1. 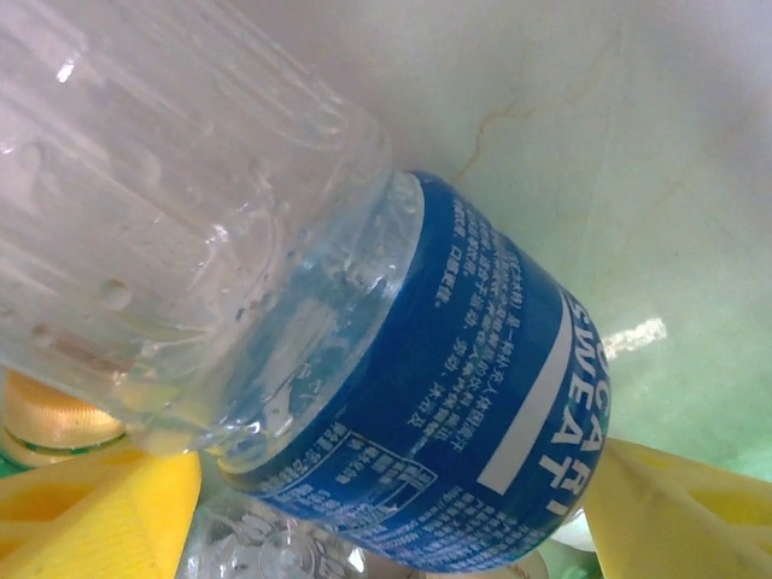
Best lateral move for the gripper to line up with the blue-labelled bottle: left.
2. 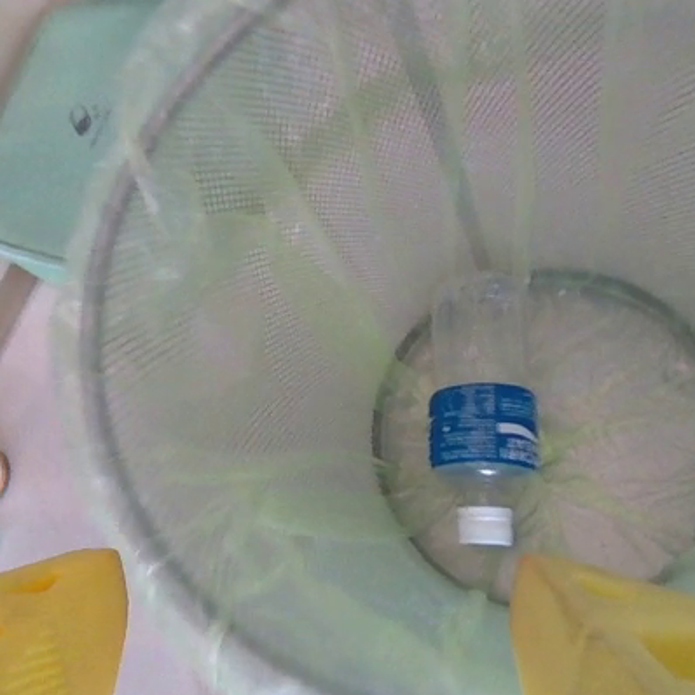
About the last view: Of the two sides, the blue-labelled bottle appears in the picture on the right.
